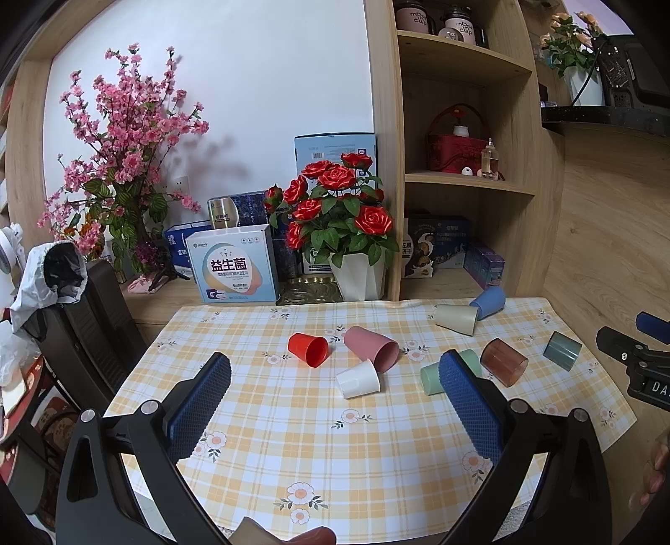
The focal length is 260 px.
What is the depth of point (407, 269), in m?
0.869
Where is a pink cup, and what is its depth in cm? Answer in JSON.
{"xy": [368, 345], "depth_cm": 47.7}
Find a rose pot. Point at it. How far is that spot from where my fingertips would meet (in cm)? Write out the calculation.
Where the fingertips would meet: pixel (332, 346), depth ≈ 13.1 cm
Rose pot: pixel (359, 281), depth ≈ 67.5 cm
Ahead = object depth − fingertip depth = 67.5 − 13.1 = 54.4 cm
Right of the fingertips ≈ 6.9 cm
Down from the fingertips ≈ -2.9 cm
Straight-line distance = √(ahead² + right² + down²) = √(54.4² + 6.9² + (-2.9)²) = 54.9 cm
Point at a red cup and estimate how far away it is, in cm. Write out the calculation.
Location: (310, 349)
Opposite edges: (288, 346), (327, 354)
Size in the image = √((327 − 288)² + (354 − 346)²) = 40 px
True size ≈ 8.5 cm
Distance from the camera = focal length × true size / size in the image = 260 × 8.5 / 40 = 55.2 cm
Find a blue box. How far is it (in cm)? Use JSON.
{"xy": [233, 262], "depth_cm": 74.0}
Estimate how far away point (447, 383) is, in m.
0.101
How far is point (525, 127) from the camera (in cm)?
49.0
